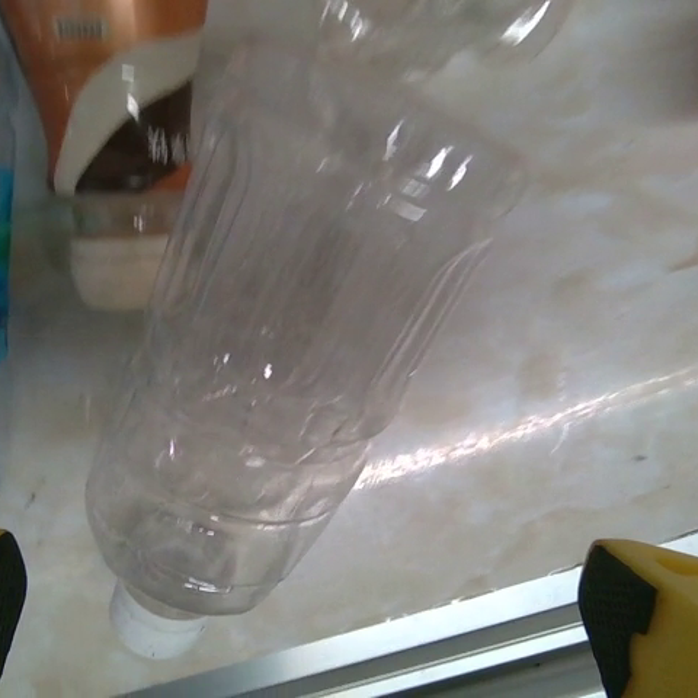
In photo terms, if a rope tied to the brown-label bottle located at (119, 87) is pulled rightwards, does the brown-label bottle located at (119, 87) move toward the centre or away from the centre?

Toward the centre

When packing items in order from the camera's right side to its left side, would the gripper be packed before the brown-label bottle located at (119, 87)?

Yes

